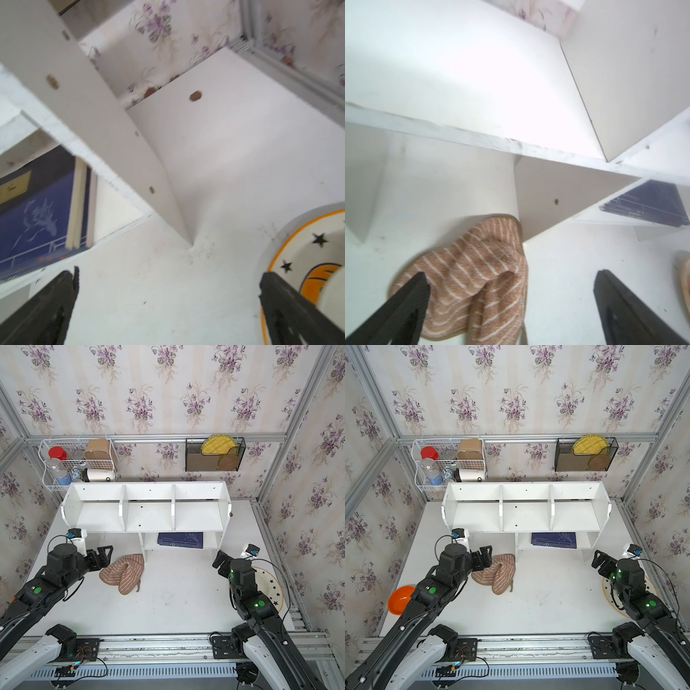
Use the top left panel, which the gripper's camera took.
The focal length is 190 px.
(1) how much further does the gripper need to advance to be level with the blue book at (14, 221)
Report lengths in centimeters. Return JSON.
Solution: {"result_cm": 11.1}
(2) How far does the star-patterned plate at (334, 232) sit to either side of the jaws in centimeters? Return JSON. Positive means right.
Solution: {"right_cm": 17.9}
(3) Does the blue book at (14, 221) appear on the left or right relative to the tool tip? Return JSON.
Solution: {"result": "left"}
